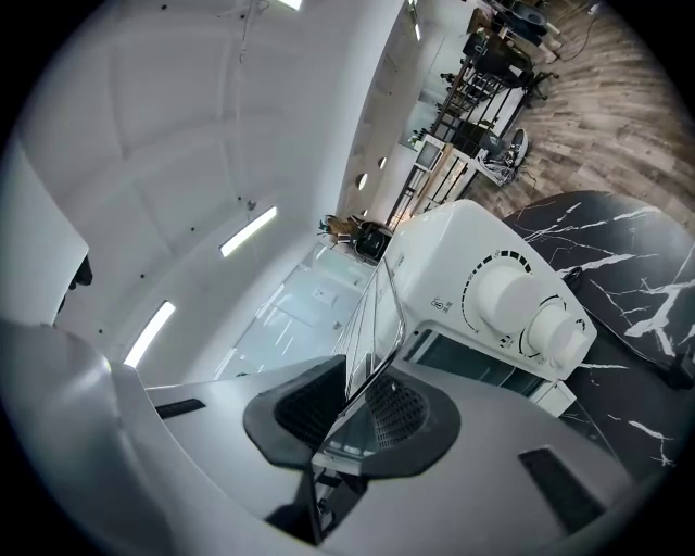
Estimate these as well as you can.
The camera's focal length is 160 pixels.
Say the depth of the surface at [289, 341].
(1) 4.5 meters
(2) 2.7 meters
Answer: 2
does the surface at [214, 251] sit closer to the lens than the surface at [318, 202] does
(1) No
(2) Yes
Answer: 2
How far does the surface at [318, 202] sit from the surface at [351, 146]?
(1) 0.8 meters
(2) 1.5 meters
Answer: 2
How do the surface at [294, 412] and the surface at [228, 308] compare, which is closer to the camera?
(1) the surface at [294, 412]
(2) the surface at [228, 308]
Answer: 1
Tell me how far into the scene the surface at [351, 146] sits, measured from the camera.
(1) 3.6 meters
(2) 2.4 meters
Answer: 2
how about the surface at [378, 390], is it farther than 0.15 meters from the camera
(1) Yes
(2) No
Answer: 2
